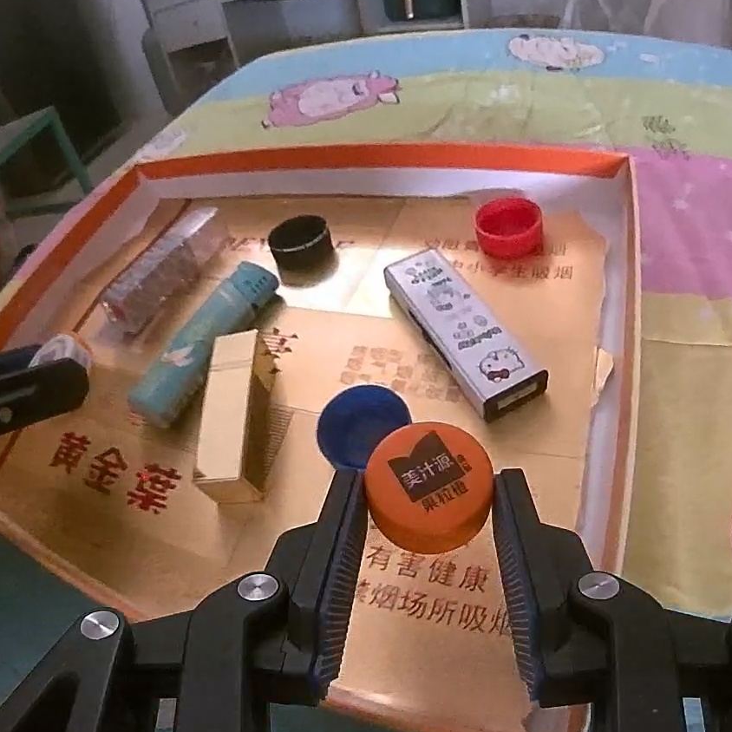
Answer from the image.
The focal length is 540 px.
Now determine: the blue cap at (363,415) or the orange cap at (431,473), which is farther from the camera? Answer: The blue cap.
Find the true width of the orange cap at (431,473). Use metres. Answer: 0.029 metres.
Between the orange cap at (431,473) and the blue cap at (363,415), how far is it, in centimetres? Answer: 5.7 centimetres.
